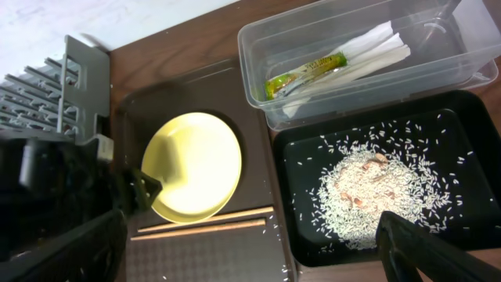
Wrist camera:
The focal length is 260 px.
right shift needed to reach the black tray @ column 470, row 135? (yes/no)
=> yes
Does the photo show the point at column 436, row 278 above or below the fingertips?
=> below
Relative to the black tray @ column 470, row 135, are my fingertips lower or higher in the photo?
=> lower
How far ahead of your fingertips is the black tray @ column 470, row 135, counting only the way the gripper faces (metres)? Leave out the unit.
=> 0.24
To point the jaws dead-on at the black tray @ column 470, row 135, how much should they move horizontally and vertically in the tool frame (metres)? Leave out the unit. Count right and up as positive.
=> (+0.30, -0.06)
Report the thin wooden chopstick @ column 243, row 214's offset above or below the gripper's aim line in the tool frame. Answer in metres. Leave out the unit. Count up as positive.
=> -0.20
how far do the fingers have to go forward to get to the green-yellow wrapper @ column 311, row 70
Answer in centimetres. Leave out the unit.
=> 33
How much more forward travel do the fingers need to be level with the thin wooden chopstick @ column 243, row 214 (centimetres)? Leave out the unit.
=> 24
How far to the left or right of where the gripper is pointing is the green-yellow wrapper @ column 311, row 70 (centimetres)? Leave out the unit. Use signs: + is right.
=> +10
